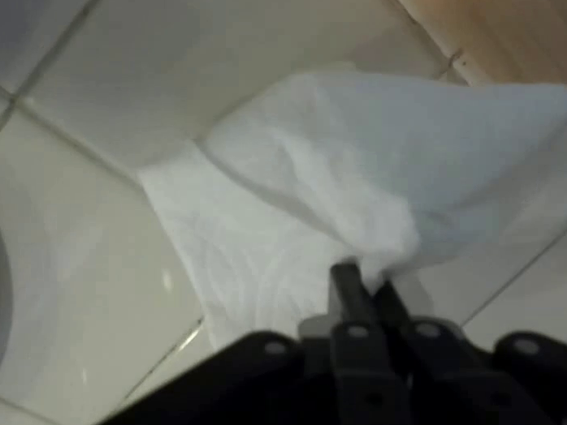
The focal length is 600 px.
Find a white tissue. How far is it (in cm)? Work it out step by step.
Pixel: (383, 169)
Edge pixels: (339, 71), (418, 267)
Span in the image = sqrt((418 - 339)^2 + (267 - 71)^2) = 211 px
Actual span ≈ 5.9 cm
Distance = focal length * actual span / span in the image = 600 * 5.9 / 211 = 16.8 cm
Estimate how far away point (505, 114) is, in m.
0.159
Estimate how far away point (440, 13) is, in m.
0.184
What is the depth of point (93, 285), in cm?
23.9
